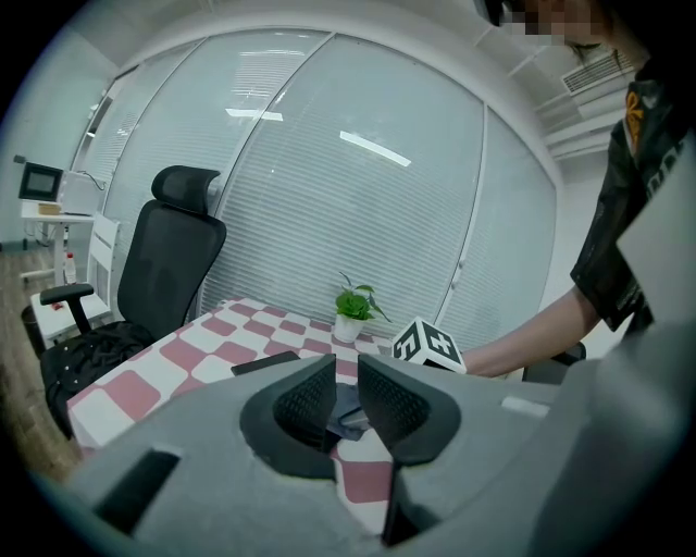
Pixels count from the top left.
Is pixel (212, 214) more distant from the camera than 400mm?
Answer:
yes
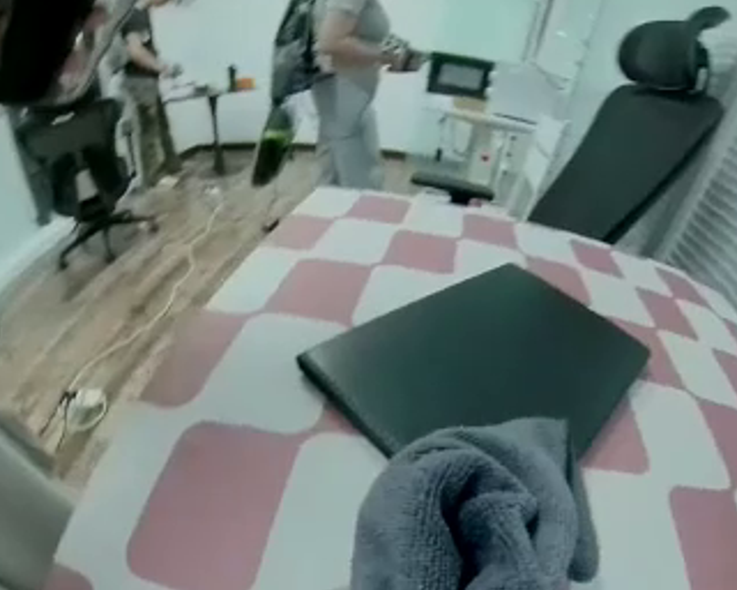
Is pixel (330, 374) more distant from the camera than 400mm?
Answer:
no
